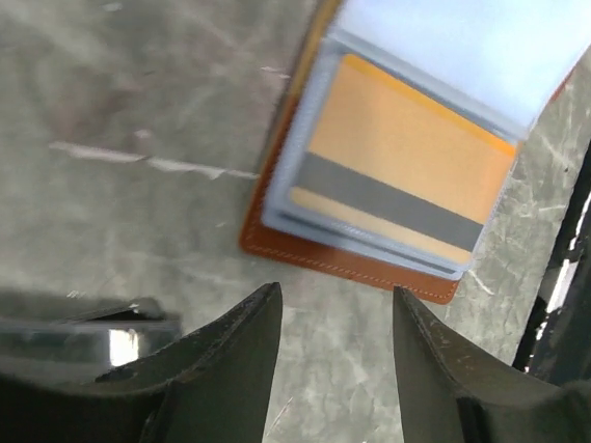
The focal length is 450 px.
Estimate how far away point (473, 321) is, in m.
0.225
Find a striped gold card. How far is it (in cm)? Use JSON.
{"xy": [403, 170], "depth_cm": 17.0}
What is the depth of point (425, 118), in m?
0.166
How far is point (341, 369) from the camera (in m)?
0.204
